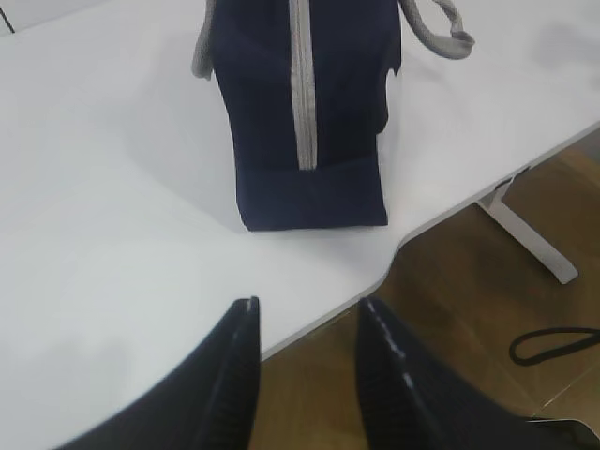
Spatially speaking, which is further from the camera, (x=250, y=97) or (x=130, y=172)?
(x=130, y=172)

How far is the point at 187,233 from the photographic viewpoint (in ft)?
1.477

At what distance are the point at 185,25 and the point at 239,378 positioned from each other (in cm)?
64.8

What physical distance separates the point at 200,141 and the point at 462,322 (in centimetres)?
83.0

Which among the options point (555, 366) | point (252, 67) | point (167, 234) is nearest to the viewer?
point (252, 67)

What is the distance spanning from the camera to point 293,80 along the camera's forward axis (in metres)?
0.299

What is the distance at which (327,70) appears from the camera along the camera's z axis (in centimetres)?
29.9

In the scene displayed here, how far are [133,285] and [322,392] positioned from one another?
0.718 metres

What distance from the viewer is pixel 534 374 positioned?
1.032 meters

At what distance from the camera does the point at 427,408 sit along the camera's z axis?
0.071 m

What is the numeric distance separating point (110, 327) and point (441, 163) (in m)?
0.354

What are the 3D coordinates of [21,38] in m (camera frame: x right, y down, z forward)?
(-0.391, -0.239, 0.651)

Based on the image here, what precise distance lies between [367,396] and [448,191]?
38.6 cm

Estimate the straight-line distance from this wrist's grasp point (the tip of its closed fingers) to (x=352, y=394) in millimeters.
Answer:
979

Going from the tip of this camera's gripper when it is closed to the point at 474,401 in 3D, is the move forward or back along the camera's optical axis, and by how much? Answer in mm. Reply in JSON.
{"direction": "back", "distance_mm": 46}

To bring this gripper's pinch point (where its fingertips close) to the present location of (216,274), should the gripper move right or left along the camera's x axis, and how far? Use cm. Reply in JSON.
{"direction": "left", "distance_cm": 8.0}

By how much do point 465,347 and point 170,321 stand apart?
33.54 inches

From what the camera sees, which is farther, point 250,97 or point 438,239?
point 438,239

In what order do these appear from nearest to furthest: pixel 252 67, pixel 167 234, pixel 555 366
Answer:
pixel 252 67
pixel 167 234
pixel 555 366

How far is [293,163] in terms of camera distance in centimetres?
35.4

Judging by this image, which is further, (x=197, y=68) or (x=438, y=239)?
(x=438, y=239)

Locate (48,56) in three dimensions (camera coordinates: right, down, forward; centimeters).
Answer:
(-33.7, -20.5, 62.4)

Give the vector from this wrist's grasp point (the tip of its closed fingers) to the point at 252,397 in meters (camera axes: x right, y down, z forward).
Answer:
(-0.014, 0.008, -0.014)

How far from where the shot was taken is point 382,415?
0.301 feet

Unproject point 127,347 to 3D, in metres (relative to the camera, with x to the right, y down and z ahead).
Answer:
(-0.144, 0.115, 0.389)

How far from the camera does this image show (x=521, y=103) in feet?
1.722

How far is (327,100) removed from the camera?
0.312 m
